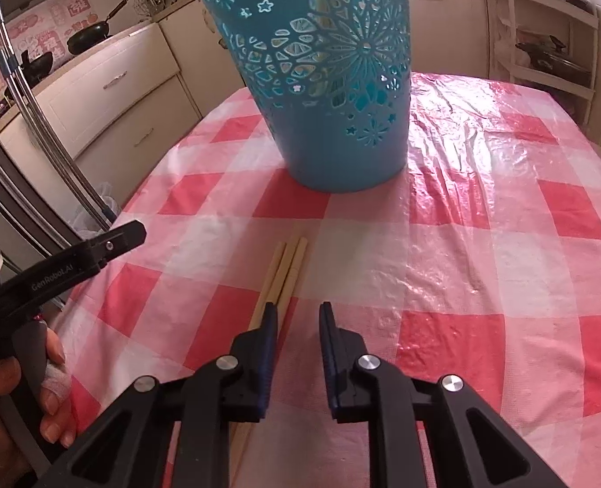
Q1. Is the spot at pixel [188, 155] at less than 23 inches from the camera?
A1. Yep

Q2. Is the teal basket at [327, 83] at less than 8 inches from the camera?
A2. Yep

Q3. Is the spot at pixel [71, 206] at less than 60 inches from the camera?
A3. Yep

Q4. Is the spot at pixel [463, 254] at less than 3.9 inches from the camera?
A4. Nope

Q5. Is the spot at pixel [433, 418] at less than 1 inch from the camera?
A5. Nope

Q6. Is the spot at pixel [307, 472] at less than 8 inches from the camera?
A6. Yep

